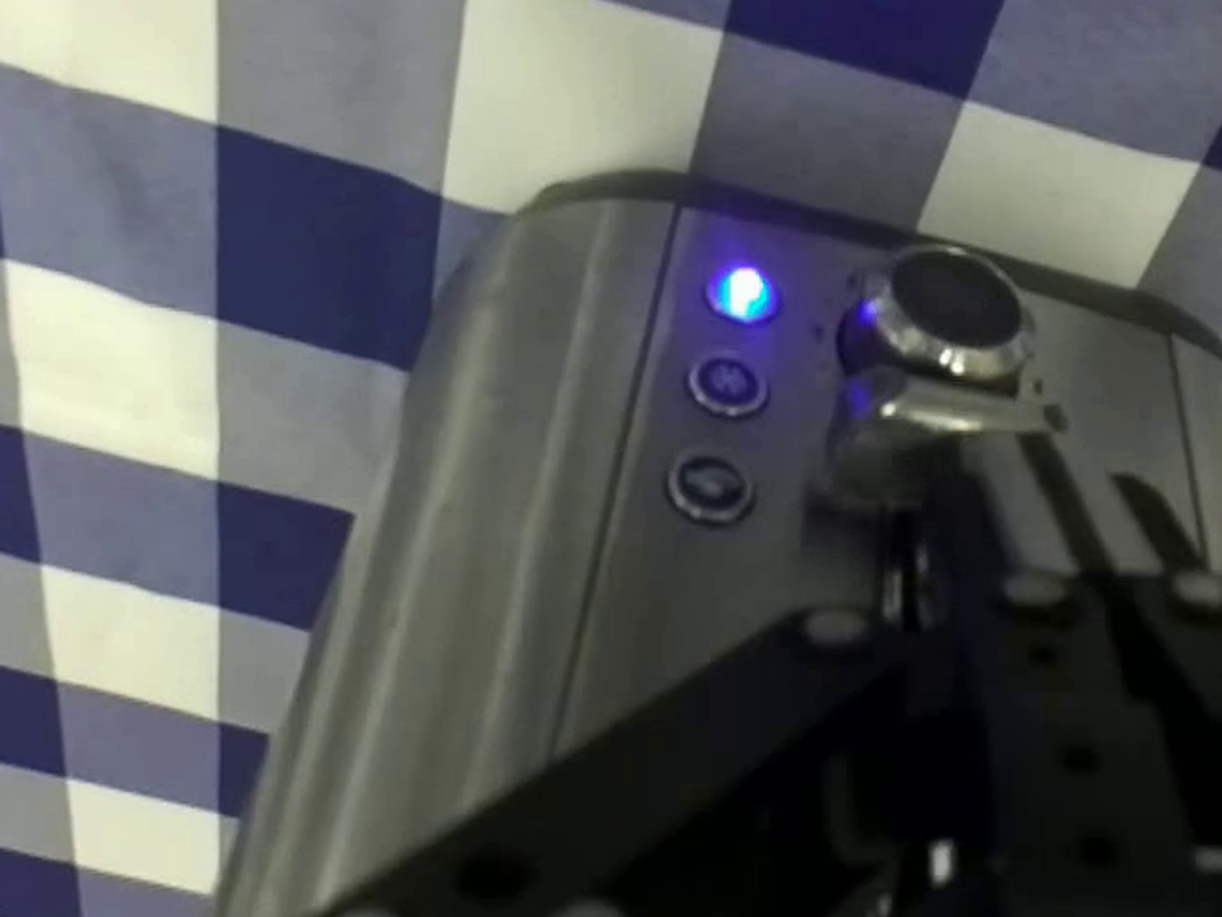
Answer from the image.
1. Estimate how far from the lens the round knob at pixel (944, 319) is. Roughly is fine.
It's about 19 centimetres away.
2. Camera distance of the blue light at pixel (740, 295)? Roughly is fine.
That's 20 centimetres.
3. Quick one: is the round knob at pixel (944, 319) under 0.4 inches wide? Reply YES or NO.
NO
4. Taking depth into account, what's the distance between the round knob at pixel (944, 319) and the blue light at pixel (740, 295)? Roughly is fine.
My estimate is 3 centimetres.
